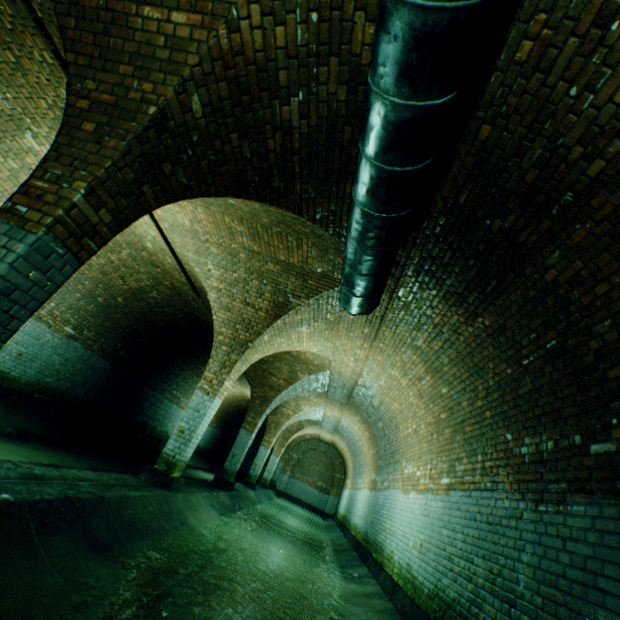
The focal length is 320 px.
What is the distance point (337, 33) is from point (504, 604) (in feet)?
17.7

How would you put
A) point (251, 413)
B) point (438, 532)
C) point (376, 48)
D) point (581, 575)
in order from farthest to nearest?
point (251, 413), point (438, 532), point (581, 575), point (376, 48)

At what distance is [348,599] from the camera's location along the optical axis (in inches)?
223

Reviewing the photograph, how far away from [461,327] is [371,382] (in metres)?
5.04

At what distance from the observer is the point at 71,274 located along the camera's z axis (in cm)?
272

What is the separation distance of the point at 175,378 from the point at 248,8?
47.3 ft

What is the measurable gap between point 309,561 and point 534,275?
28.1ft

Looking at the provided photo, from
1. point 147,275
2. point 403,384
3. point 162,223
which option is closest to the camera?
point 162,223

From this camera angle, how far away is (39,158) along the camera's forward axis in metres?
5.78

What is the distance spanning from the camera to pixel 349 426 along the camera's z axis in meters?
15.6

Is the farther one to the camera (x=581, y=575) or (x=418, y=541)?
(x=418, y=541)

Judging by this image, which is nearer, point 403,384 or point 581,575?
point 581,575

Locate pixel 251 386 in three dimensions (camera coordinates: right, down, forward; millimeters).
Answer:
(-2102, 2766, 11611)

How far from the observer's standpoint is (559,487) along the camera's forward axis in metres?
2.91

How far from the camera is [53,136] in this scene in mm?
5485

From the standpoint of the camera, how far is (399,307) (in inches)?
231

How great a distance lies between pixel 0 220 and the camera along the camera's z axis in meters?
2.43

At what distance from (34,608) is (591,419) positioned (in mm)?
4440

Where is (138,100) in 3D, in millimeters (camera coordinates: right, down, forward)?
(-1450, -1770, 2730)

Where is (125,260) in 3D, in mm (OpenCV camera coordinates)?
(-4820, -1297, 8383)

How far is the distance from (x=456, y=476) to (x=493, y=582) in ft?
5.74

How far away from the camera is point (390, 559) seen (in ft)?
22.7
